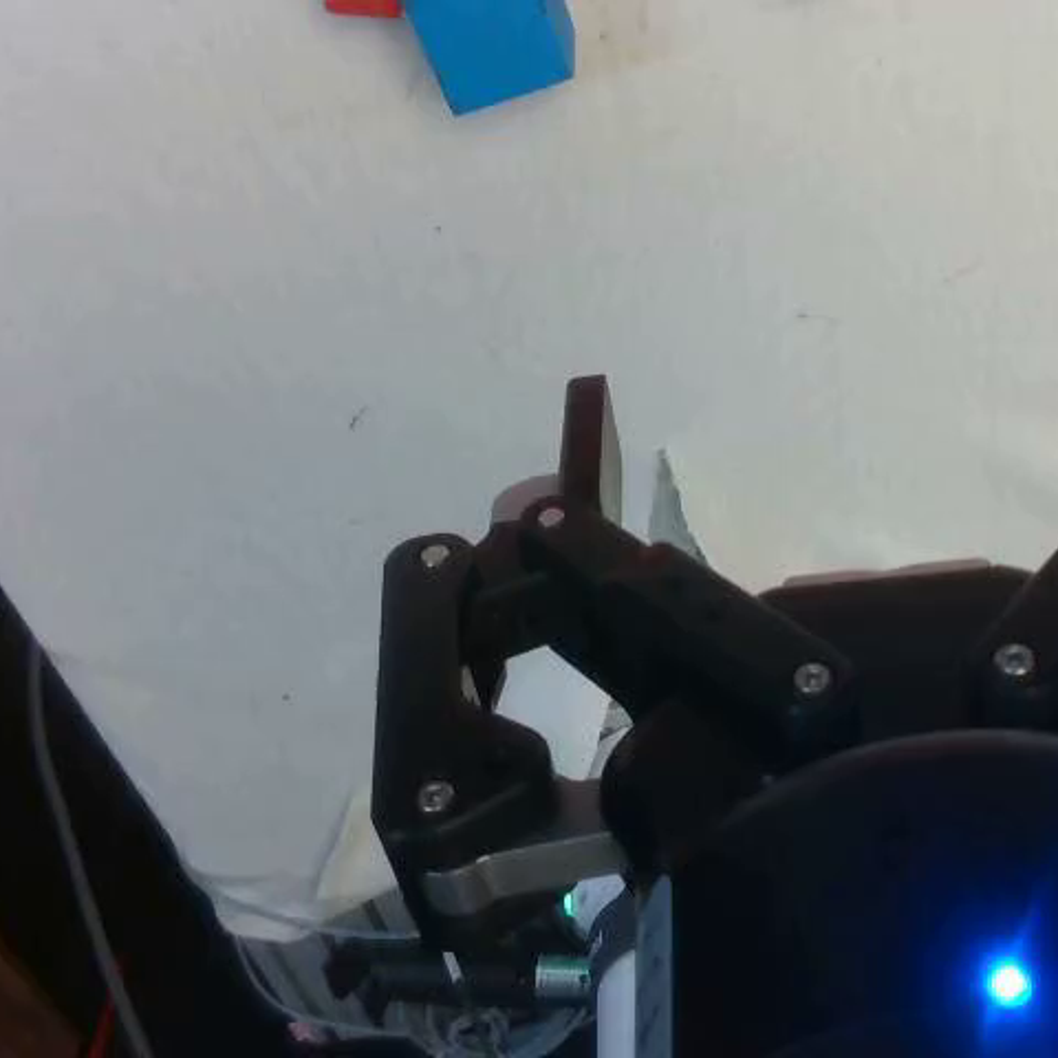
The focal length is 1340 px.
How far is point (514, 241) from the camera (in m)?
0.615
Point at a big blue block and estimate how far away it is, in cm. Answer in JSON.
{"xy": [492, 49], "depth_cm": 50.6}
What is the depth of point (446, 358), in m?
0.655
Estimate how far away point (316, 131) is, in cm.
57.9
